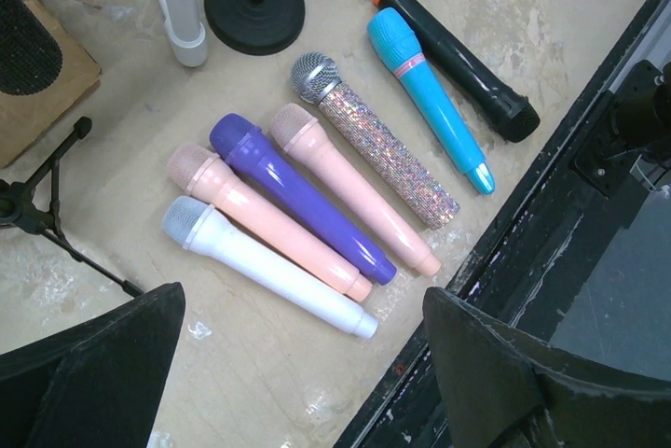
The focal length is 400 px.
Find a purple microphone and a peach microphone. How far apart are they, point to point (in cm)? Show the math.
Purple microphone: at (300, 196), depth ≈ 39.8 cm
Peach microphone: at (263, 219), depth ≈ 39.1 cm
Difference in the image plane ≈ 4.3 cm
Depth difference = 39.8 - 39.1 = 0.7 cm
Total distance = √(difference in the image plane² + depth difference²) = √(4.3² + 0.7²) = 4.4 cm
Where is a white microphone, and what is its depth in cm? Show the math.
Pixel: (267, 266)
Edge pixels: (166, 211), (376, 319)
Apparent size = √((376 - 166)² + (319 - 211)²) = 236 px
Actual size ≈ 22.9 cm
Depth = focal length × actual size / apparent size = 400 × 22.9 / 236 = 38.8 cm
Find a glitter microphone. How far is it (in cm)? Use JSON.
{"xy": [384, 154], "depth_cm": 41.9}
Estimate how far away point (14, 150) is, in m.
0.299
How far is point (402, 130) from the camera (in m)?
0.468
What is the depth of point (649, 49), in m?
0.551
